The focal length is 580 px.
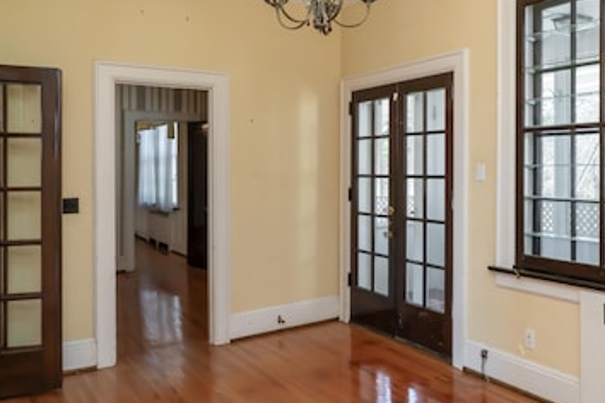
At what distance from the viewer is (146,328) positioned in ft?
17.6

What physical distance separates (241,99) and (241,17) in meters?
0.68

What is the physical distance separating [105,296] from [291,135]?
1.98 m

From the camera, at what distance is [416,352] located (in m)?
4.39

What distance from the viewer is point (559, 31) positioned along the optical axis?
131 inches

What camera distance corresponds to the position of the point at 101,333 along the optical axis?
4.36 meters

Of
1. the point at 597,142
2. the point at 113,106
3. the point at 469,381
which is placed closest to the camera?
the point at 597,142

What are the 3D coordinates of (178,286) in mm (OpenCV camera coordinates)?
(-1473, 1023, 7283)

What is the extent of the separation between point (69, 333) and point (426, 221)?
2682 mm

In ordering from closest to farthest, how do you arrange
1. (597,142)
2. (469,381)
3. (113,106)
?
(597,142), (469,381), (113,106)

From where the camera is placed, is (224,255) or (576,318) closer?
(576,318)

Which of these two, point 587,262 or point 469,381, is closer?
point 587,262

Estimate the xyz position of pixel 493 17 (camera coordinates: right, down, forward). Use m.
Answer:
(1.25, -1.20, 3.71)

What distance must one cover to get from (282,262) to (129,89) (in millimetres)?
4588

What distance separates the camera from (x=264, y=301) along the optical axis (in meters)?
5.06

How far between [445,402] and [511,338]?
599mm

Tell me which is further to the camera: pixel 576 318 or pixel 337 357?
pixel 337 357

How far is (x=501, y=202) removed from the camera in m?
3.66

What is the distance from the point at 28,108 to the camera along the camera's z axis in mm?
3965

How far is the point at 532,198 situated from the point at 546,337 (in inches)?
33.2

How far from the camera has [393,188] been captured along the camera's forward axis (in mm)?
4681

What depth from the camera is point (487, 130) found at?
3.77 meters

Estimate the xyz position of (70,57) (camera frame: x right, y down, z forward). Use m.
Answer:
(-1.61, -1.01, 4.29)
